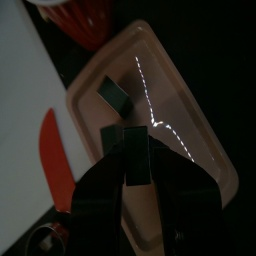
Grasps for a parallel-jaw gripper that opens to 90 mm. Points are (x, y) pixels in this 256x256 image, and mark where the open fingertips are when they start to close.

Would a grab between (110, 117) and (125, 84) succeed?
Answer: Yes

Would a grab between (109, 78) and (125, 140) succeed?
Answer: No

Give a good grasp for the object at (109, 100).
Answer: [[108, 118], [127, 84]]

